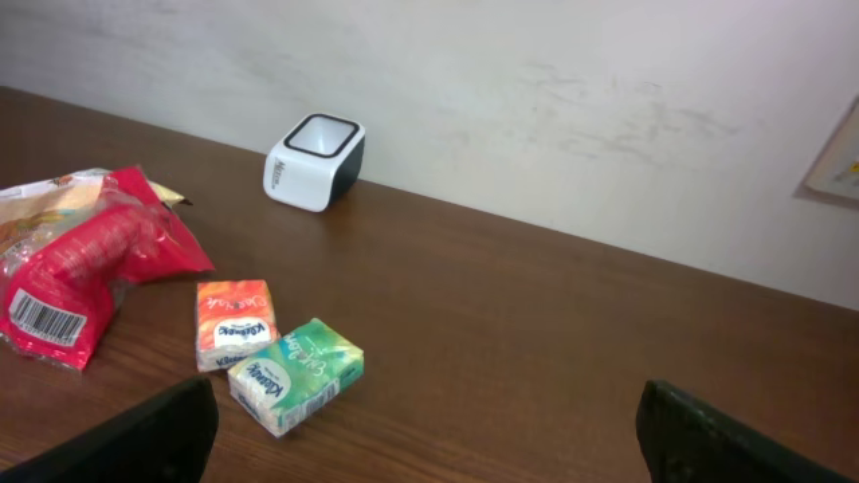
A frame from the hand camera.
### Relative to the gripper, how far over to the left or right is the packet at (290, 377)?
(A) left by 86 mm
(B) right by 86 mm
(A) left by 86 mm

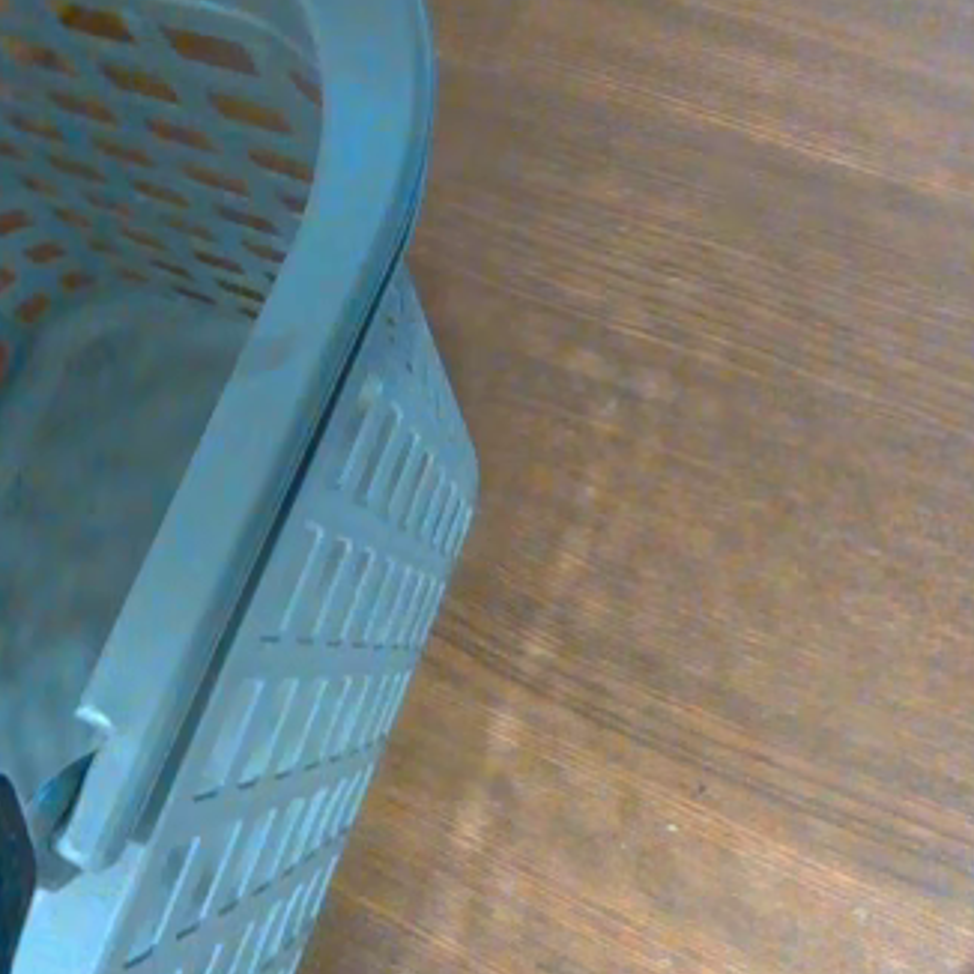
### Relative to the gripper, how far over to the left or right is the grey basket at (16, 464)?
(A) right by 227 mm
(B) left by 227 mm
(B) left by 227 mm

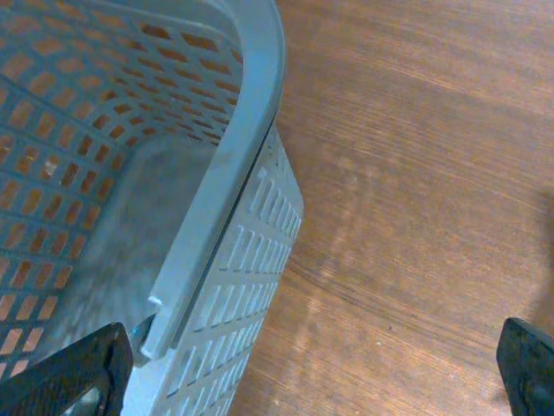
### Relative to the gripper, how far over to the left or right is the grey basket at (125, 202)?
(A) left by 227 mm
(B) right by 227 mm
(A) left by 227 mm

